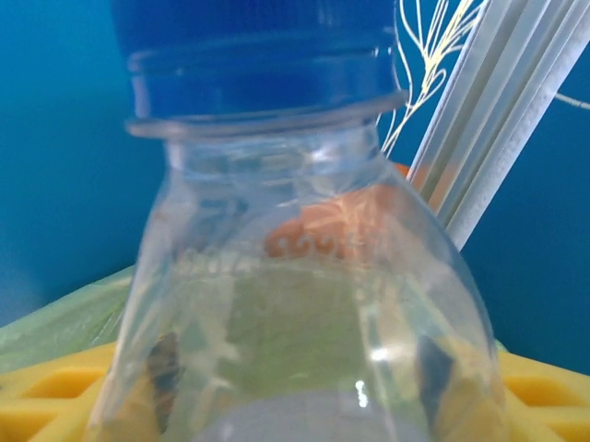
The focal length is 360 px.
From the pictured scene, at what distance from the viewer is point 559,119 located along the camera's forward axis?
18.8 centimetres

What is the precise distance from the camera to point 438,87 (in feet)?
0.69

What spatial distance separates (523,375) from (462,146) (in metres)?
0.17

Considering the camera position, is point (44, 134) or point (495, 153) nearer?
point (44, 134)

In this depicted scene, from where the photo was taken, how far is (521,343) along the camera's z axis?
0.22 metres

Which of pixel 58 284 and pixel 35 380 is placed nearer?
pixel 35 380

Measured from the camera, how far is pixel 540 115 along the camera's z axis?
7.67 inches

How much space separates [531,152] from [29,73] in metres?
0.24

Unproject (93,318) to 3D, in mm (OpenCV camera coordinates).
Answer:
(-85, 41, 152)

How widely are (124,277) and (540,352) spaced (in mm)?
230

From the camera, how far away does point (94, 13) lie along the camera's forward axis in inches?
4.84

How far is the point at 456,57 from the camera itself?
20.1cm

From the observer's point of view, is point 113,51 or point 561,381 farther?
point 113,51

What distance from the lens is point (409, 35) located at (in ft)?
0.59

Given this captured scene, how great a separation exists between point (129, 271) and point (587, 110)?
0.23 metres

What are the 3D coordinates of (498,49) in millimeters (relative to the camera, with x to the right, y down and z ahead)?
(107, -90, 188)

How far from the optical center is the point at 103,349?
0.259 ft

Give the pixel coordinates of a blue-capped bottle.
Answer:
[295,276]
